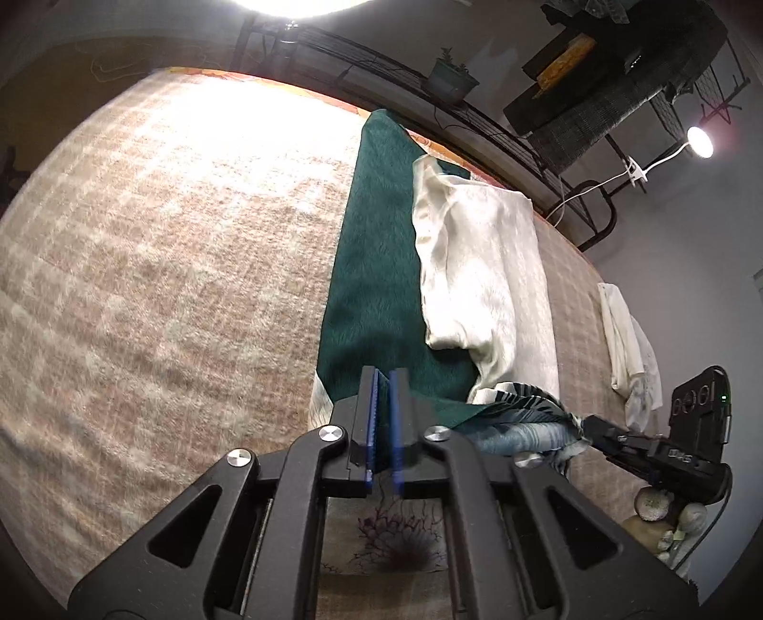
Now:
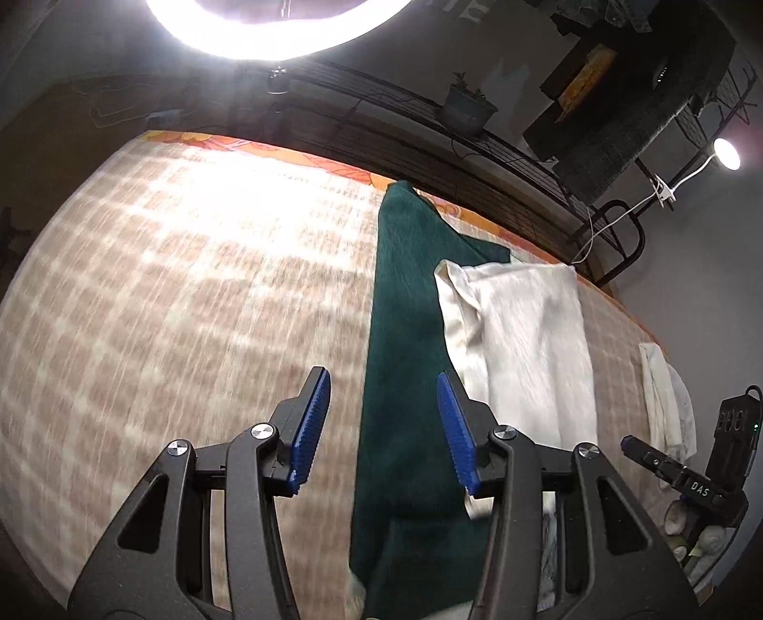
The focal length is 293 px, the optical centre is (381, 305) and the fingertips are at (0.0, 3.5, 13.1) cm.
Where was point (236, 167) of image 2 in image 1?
[249, 92]
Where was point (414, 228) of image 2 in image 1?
[389, 140]
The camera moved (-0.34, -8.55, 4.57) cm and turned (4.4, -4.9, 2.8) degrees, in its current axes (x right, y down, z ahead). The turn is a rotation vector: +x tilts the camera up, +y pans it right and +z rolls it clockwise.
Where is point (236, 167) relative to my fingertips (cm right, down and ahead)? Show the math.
Same point in image 1: (249, 92)
Lens distortion: too large to triangulate
Depth ≈ 22.5 cm
Right of the camera ≈ -13.3 cm
Down from the camera ≈ -12.7 cm
From the fingertips = (right, down, depth) - fingertips = (-13.3, -12.7, 22.5) - (0.0, 3.5, 13.1) = (-13.3, -16.2, 9.4) cm
If I closed now, would that point be between the fingertips? no
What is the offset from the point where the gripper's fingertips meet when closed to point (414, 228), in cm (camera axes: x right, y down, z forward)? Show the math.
Same point in image 1: (389, 140)
Lens distortion: too large to triangulate
Depth ≈ 23.4 cm
Right of the camera ≈ 2.8 cm
Down from the camera ≈ -6.3 cm
From the fingertips = (right, down, depth) - fingertips = (2.8, -6.3, 23.4) - (0.0, 3.5, 13.1) = (2.8, -9.8, 10.3) cm
If I closed now, would that point be between the fingertips? no
